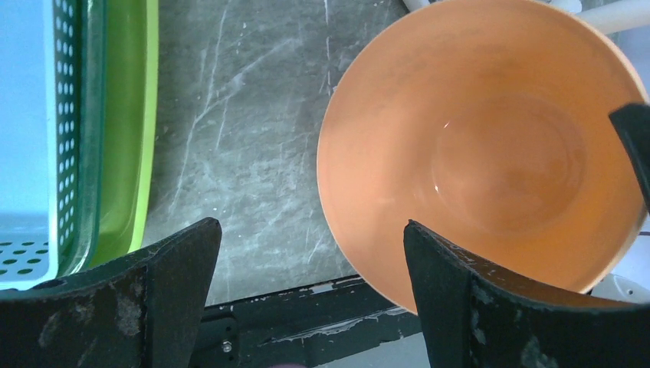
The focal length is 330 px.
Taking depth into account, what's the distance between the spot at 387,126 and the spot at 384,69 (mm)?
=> About 50 millimeters
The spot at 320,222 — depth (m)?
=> About 0.438 meters
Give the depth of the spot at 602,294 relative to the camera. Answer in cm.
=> About 45.4 centimeters
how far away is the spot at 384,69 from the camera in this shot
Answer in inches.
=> About 10.5 inches
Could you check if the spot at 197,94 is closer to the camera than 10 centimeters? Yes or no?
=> No
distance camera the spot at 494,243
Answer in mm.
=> About 269 millimeters
